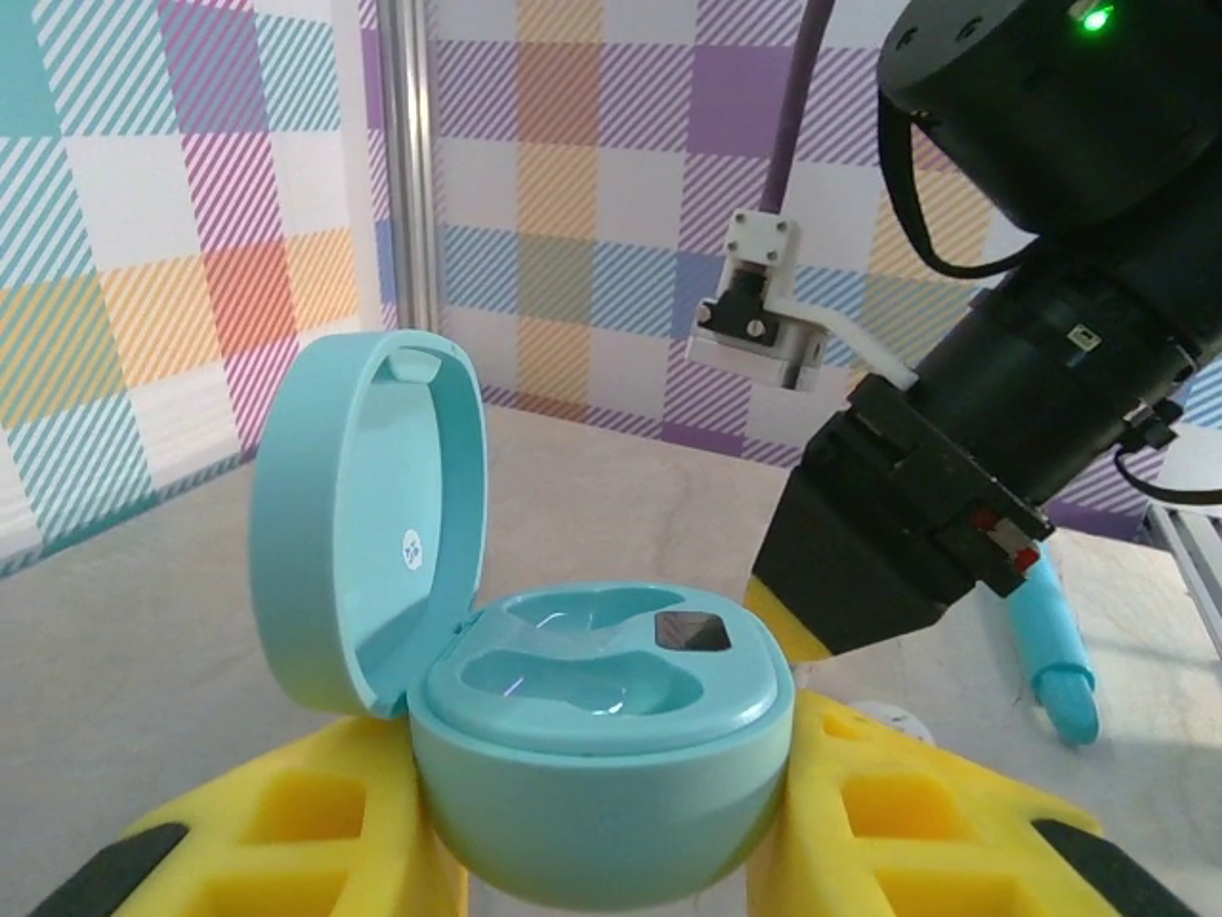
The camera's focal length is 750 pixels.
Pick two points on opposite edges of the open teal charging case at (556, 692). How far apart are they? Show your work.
True span ≈ 5.7 cm
Edges: (265, 427), (741, 860)
Apparent span = √((741 - 265)² + (860 - 427)²) = 643 px
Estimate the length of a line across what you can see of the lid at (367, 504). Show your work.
True span ≈ 3.5 cm
Edges: (367, 333), (367, 711)
Apparent span = 711 - 333 = 378 px
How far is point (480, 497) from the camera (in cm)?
11.2
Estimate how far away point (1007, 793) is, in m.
0.065
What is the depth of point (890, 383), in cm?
20.3
